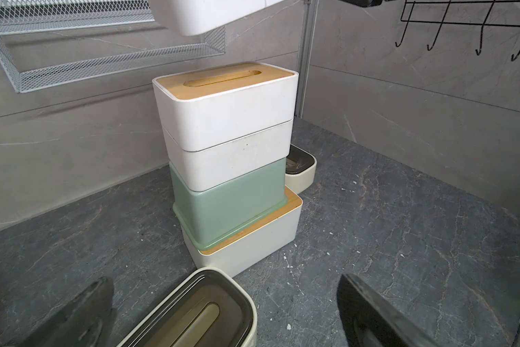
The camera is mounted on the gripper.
Input: Suppose someone nudged the brown lid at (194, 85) farther from the gripper. In the camera's view, would it shift right or left?
Output: Left
Input: When packing items in order from the camera's right side to its left side, would the gripper be packed after the brown lid?
Output: No
